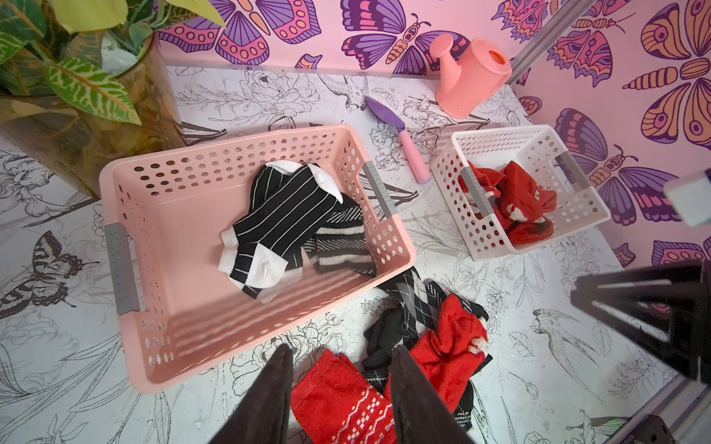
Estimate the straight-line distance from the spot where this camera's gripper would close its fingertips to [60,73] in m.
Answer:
0.219

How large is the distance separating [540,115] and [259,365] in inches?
34.54

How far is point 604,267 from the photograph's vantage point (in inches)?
21.01

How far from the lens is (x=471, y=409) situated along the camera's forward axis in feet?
1.087

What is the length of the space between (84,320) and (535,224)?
65.3 centimetres

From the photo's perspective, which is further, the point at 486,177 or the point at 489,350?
the point at 486,177

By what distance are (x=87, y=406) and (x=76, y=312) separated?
0.284ft

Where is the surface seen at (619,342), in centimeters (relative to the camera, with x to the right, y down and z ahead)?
(51.4, 21.8, 46.3)

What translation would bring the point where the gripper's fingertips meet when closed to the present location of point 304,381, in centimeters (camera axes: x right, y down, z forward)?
(-4.4, 12.1, 18.3)

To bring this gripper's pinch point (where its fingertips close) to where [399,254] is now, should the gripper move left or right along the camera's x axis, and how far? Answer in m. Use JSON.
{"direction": "right", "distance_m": 0.073}

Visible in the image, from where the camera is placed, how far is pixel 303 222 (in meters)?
0.351

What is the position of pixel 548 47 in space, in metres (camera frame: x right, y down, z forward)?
(0.536, -0.415, 0.650)

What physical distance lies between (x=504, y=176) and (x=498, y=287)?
189mm

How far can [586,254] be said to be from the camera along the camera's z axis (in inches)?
21.00

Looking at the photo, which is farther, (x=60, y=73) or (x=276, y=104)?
(x=276, y=104)

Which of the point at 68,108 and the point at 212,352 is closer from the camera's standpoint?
the point at 68,108

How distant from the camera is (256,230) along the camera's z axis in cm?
33.1

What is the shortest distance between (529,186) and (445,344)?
32.1 cm

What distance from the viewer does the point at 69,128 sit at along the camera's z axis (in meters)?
0.206

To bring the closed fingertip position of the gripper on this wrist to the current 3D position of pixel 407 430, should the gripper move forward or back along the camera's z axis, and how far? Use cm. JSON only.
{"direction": "back", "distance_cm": 2.2}

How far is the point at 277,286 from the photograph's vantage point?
1.054 ft

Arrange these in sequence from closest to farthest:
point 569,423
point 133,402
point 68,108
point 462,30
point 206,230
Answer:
point 68,108
point 133,402
point 206,230
point 569,423
point 462,30

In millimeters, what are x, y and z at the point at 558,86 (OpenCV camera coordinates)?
(561, -319, 648)

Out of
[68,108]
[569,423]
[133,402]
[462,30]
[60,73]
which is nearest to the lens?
[60,73]

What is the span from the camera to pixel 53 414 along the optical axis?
0.229 metres

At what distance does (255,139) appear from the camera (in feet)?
1.026

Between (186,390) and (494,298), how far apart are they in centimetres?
45.2
